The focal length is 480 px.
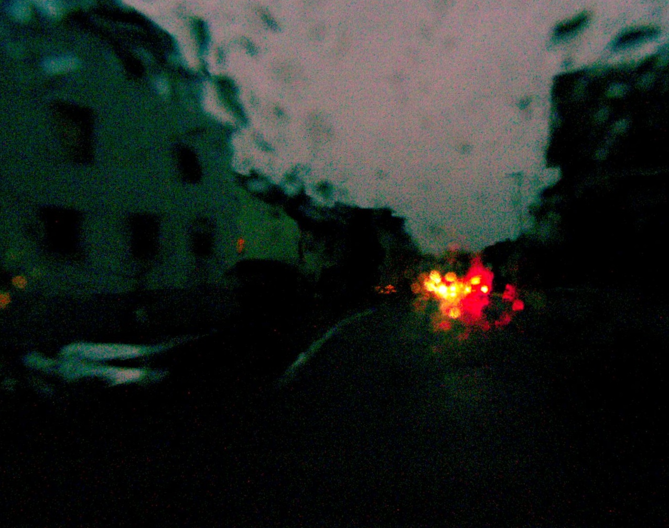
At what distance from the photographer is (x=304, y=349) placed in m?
12.4

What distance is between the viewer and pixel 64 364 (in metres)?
9.30

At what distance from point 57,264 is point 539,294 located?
666 inches

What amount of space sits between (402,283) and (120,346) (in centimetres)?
4730

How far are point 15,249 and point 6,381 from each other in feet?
11.2

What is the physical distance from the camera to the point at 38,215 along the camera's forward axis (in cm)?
1149

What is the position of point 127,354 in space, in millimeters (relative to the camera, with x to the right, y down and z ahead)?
(-4243, 1894, 10094)

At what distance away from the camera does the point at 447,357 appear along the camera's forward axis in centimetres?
970

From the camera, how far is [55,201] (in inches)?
468

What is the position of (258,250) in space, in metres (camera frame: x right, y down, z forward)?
(-5.20, -0.88, 33.76)

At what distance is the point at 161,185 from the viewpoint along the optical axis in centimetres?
1471

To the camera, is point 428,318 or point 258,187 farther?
point 258,187

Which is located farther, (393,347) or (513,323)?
(513,323)

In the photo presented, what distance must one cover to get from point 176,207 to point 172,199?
0.94 ft

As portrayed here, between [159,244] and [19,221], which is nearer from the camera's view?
[19,221]

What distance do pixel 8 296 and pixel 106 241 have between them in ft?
9.07

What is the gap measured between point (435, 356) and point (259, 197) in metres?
25.6

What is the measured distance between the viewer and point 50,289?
457 inches

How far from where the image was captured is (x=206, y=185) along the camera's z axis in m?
16.5

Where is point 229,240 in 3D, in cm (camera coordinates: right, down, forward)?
(-368, -81, 1739)

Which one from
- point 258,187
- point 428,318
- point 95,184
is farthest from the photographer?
point 258,187

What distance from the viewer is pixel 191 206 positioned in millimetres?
15757

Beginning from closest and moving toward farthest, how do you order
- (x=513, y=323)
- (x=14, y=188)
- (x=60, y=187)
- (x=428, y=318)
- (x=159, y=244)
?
(x=14, y=188) < (x=60, y=187) < (x=159, y=244) < (x=513, y=323) < (x=428, y=318)
